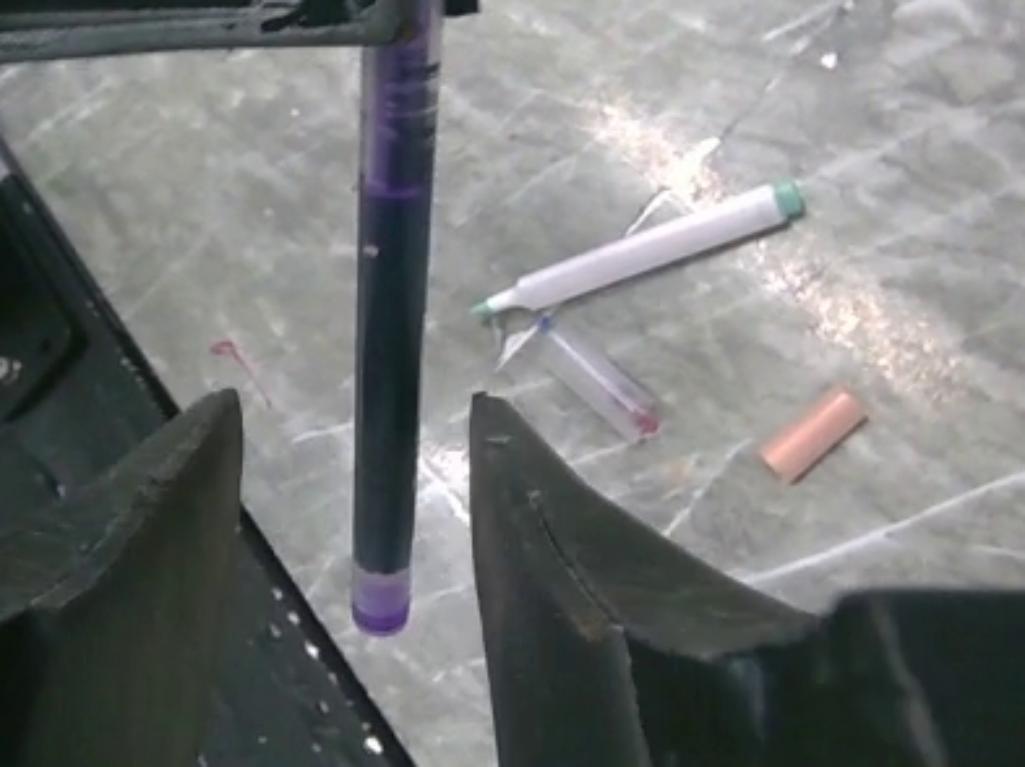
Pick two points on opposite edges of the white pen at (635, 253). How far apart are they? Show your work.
Physical size ≈ 11.2 cm
Edge pixels: (474, 310), (802, 196)
Size in the image = √((802 - 474)² + (310 - 196)²) = 347 px
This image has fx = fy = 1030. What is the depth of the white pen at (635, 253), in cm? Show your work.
Distance = focal length × physical size / size in the image = 1030 × 11.2 / 347 = 33.2 cm
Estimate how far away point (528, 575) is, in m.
0.083
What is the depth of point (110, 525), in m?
0.094
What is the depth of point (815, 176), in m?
0.322
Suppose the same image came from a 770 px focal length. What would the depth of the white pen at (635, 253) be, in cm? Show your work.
Distance = focal length × physical size / size in the image = 770 × 11.2 / 347 = 24.9 cm
